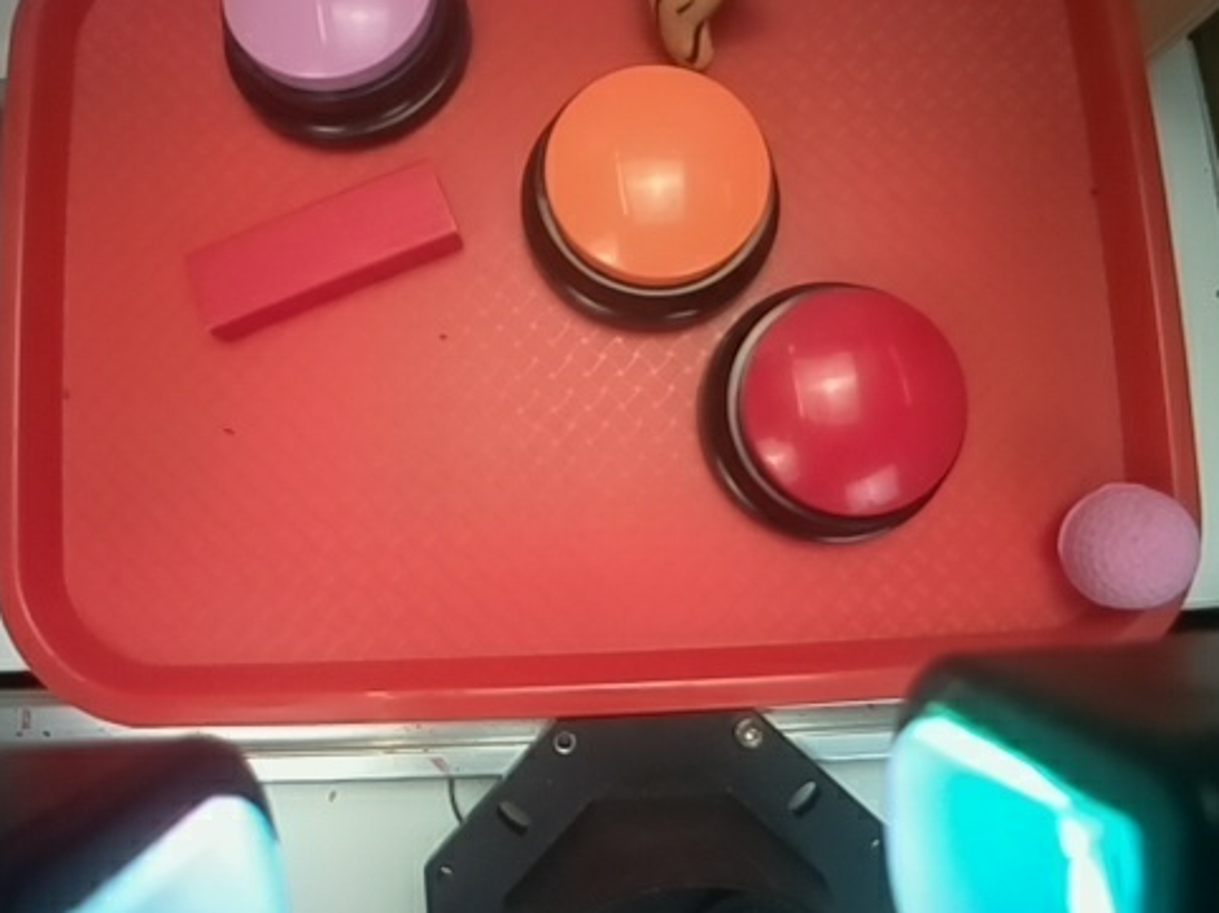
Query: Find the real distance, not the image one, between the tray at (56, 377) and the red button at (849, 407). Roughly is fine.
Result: 27cm
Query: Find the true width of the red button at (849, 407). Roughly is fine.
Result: 8cm
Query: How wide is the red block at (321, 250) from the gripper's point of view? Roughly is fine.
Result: 3cm
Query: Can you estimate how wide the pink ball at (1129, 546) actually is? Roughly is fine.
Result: 4cm
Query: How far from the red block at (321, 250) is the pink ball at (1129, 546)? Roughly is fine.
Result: 29cm
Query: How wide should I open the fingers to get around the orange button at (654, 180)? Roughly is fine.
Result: 8cm
